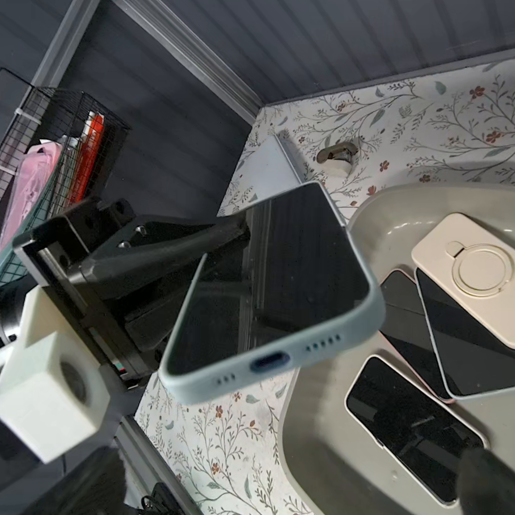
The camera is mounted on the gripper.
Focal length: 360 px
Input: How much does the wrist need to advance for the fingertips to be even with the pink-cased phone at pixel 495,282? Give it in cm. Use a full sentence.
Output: The along-axis distance from the fingertips to the pink-cased phone at pixel 495,282 works out to 25.4cm.
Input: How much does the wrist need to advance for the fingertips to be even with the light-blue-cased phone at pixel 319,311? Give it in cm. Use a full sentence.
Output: The along-axis distance from the fingertips to the light-blue-cased phone at pixel 319,311 works out to 2.6cm.
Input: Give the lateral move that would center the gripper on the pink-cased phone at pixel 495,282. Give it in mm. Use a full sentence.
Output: Lining my fingers up with the pink-cased phone at pixel 495,282 takes a sideways move of 201mm to the right.
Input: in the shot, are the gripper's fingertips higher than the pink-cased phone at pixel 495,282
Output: No.
